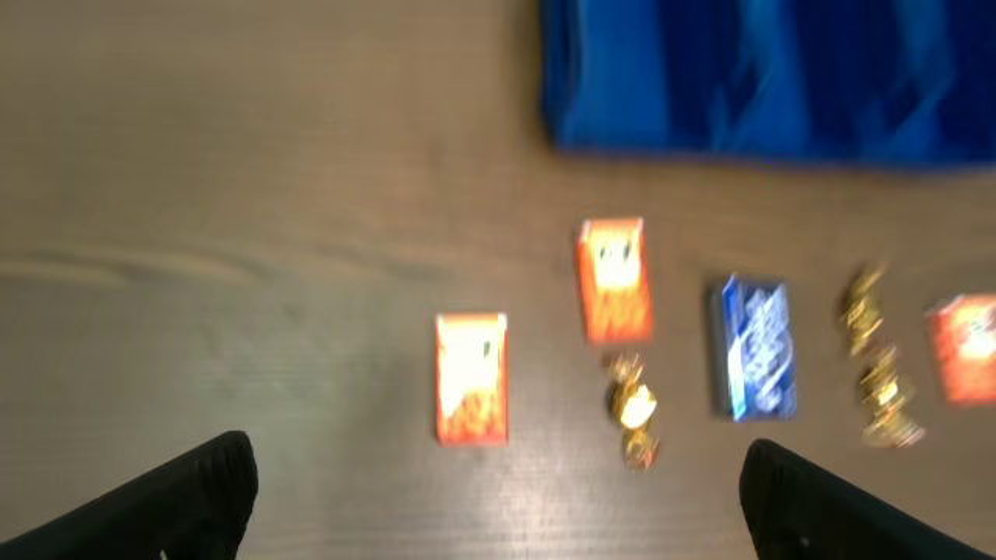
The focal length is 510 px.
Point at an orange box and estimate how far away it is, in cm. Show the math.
Pixel: (472, 335)
Edge pixels: (471, 314), (473, 443)
Apparent size = sqrt((473 - 471)**2 + (443 - 314)**2) = 129 px
Real size ~ 7.0 cm
Distance from the camera = focal length * real size / apparent size = 510 * 7.0 / 129 = 27.7 cm
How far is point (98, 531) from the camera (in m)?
0.064
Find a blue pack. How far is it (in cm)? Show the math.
Pixel: (755, 352)
Edge pixels: (750, 282), (758, 419)
Apparent size = sqrt((758 - 750)**2 + (419 - 282)**2) = 137 px
Real size ~ 7.8 cm
Distance from the camera = focal length * real size / apparent size = 510 * 7.8 / 137 = 29.0 cm
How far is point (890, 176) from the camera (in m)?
0.357
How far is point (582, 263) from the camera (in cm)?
30.1
